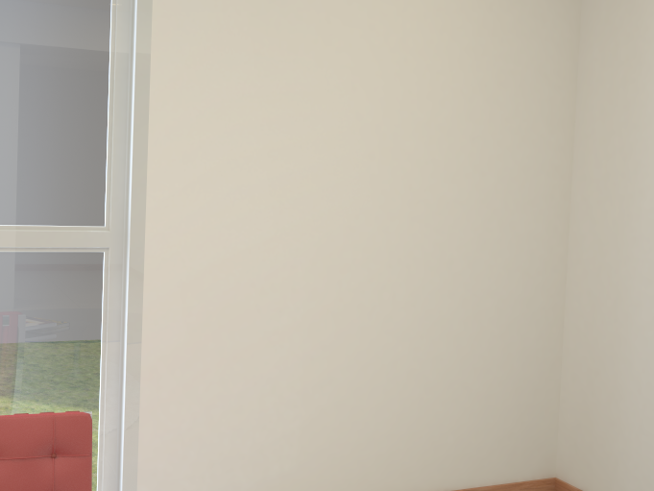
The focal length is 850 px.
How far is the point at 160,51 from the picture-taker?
318cm

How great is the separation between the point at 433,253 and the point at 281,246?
0.73m

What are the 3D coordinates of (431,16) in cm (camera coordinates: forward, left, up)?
(369, -45, 99)

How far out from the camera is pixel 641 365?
3.73m

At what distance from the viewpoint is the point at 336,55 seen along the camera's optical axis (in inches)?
138

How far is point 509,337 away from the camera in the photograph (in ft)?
13.2

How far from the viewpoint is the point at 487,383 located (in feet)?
13.1

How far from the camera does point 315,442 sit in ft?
11.9

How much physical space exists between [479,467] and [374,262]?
3.70 ft

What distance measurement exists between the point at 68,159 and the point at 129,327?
2.22 feet

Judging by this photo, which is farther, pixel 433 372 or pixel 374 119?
pixel 433 372

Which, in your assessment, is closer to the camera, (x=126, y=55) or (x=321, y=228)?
(x=126, y=55)

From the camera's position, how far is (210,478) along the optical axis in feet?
11.2

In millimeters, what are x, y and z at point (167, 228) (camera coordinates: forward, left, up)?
(3254, 615, 67)

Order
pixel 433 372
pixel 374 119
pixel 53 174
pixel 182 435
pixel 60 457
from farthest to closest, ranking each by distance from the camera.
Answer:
pixel 433 372 > pixel 374 119 > pixel 182 435 > pixel 53 174 > pixel 60 457

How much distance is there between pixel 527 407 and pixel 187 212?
1918 millimetres

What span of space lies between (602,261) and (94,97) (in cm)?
234

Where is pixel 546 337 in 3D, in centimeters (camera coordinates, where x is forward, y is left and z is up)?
(411, -104, -44)

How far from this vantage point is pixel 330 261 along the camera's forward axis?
3.58m

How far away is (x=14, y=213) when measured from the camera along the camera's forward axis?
3.06 metres

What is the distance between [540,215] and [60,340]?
2.24 meters

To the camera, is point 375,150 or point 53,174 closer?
point 53,174

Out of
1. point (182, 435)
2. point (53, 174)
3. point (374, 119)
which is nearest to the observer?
point (53, 174)
